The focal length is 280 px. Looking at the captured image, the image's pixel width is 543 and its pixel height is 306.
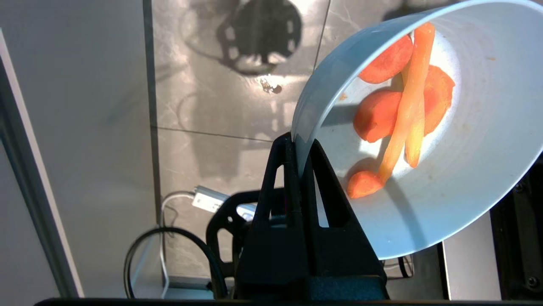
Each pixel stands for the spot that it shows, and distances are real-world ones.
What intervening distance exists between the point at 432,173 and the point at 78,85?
39.3cm

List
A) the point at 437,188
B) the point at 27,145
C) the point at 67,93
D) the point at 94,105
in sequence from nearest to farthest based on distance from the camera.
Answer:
the point at 437,188 < the point at 27,145 < the point at 67,93 < the point at 94,105

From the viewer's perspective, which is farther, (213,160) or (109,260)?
(213,160)

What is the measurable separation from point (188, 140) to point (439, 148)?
0.650 meters

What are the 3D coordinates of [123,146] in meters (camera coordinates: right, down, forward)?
(-0.266, -0.019, 0.501)

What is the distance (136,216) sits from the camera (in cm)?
59.8

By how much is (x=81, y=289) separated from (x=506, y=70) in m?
0.515

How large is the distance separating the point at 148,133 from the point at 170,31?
0.232 m

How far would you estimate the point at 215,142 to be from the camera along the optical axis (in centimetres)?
73.8

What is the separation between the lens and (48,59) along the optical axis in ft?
0.929

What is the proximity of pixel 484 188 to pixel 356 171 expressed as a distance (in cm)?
7.0

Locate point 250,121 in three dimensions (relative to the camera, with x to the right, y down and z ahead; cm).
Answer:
(-5.0, -9.2, 71.1)

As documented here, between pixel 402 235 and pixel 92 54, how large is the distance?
0.414 metres

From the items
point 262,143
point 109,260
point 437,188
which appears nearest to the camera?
point 437,188

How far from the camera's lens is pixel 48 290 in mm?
321

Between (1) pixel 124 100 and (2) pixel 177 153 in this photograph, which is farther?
(2) pixel 177 153

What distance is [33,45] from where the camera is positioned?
26.1 centimetres

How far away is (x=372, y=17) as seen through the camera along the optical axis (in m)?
0.611

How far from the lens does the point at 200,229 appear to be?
0.886m

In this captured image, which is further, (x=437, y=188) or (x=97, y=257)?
(x=97, y=257)

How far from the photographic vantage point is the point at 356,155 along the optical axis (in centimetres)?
17.7

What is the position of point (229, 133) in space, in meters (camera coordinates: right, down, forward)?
(-0.106, -0.063, 0.726)

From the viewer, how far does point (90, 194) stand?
39.6 centimetres
